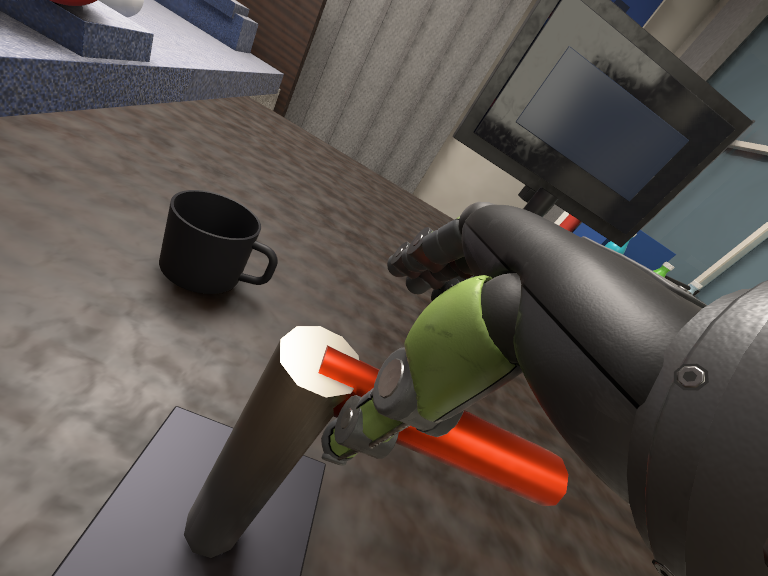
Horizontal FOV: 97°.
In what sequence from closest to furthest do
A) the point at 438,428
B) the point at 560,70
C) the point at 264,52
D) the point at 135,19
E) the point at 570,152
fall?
the point at 438,428 < the point at 560,70 < the point at 570,152 < the point at 135,19 < the point at 264,52

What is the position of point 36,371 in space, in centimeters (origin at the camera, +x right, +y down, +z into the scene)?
(-28.0, 6.7, 27.5)

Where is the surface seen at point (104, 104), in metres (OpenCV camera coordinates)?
(-0.762, -0.500, 0.930)

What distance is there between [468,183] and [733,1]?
5.671ft

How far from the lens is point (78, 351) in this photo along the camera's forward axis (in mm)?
302

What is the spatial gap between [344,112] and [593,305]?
2.808 m

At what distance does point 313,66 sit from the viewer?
2.395 meters

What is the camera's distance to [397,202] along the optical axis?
3.777 feet

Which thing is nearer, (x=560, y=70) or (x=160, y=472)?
(x=160, y=472)

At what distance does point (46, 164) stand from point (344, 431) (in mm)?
587

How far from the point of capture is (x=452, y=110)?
97.44 inches

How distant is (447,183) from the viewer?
2.890 meters

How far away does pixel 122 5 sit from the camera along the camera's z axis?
105.4cm

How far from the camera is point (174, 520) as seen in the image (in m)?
0.229

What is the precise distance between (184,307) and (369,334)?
25.5cm

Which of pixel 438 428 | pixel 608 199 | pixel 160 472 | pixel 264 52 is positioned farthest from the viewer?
pixel 264 52

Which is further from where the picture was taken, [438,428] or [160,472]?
[160,472]

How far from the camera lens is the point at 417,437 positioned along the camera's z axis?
0.155 metres

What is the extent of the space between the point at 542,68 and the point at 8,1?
1.274 m

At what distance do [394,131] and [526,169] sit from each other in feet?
5.829

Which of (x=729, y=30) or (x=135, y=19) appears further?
(x=729, y=30)

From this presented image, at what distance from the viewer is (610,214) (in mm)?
1068

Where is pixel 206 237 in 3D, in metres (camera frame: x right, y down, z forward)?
(-0.194, -0.055, 0.372)
